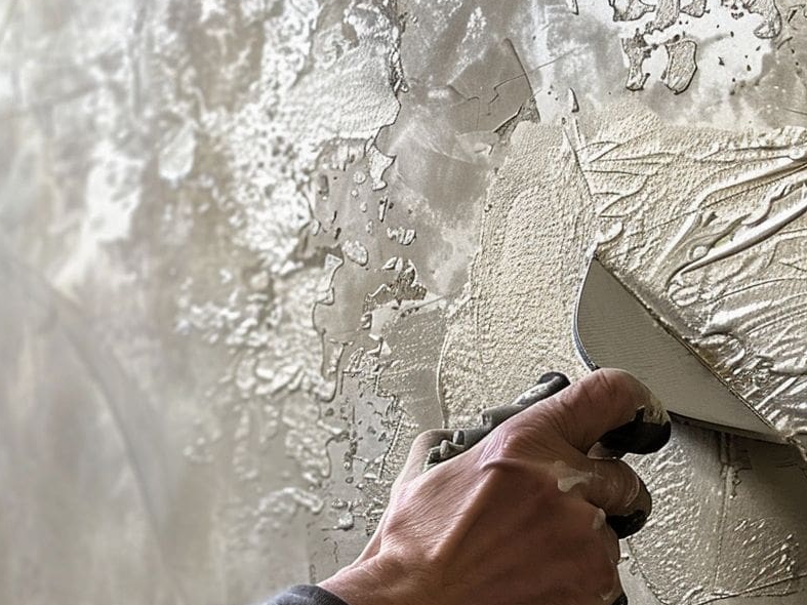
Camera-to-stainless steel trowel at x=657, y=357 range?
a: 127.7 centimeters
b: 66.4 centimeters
b
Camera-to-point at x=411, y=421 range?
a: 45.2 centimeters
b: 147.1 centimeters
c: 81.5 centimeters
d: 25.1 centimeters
c
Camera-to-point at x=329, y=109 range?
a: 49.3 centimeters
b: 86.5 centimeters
b
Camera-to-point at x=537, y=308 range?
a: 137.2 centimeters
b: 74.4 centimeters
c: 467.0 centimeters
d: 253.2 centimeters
b
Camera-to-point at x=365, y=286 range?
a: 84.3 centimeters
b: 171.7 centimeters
a
